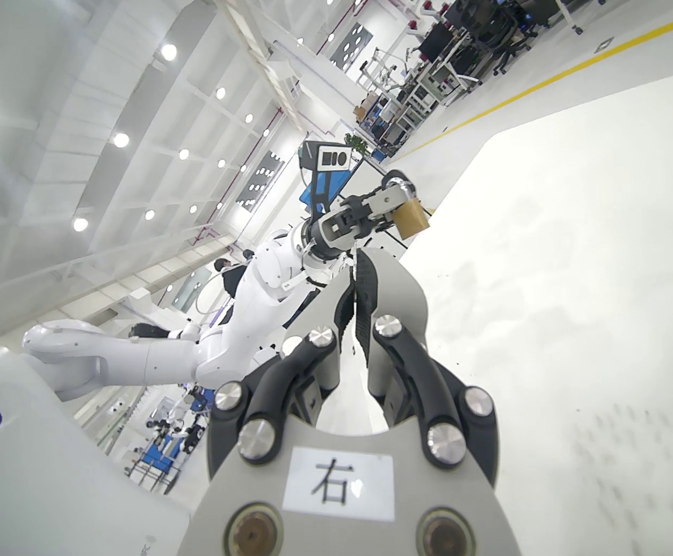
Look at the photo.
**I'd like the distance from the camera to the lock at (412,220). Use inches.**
Depth: 10.3 in.

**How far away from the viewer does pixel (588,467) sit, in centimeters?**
Its depth is about 15.6 cm.

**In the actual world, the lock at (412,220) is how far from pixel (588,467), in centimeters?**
It comes to 23.4 cm.

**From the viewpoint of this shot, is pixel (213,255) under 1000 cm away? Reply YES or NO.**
YES

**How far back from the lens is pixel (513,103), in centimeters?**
Close to 229.4 cm.

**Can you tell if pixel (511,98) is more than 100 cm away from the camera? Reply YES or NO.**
YES

